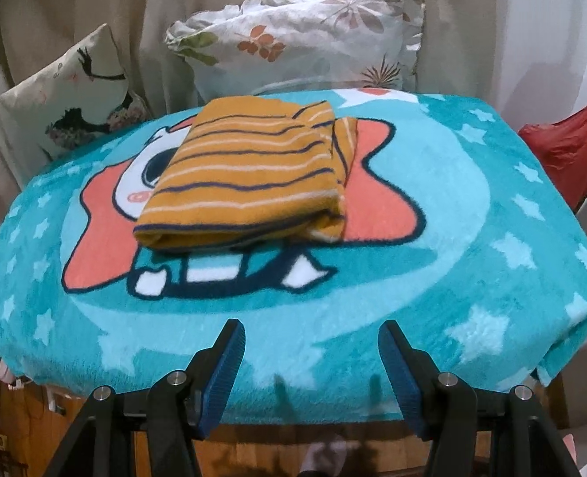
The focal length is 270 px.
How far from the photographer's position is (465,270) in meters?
0.215

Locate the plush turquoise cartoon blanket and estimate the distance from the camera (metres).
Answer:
[405,311], 0.202 metres

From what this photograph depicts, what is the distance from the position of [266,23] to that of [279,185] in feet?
1.189

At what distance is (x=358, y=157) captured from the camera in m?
0.333

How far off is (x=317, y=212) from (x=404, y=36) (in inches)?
16.84

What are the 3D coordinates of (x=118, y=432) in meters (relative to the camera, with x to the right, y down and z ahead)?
(-0.052, 0.054, 0.051)

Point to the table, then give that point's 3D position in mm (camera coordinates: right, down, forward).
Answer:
(538, 231), at (296, -13, 232)

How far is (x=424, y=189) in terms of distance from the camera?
28.4 centimetres

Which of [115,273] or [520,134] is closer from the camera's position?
[115,273]

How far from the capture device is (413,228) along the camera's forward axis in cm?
25.2

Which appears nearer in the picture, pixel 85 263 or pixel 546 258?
pixel 546 258

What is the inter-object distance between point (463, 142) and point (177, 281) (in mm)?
428

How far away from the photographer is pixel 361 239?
0.252 m

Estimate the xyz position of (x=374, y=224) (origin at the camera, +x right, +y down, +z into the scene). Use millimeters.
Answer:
(80, -15, 262)

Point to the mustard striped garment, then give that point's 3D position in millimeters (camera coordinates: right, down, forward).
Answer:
[244,178], at (-46, -57, 251)

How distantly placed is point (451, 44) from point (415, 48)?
89mm

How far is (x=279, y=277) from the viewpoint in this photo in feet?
0.778

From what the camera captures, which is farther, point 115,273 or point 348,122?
point 348,122

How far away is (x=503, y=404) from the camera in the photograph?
0.054m

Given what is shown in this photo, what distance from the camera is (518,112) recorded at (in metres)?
0.546
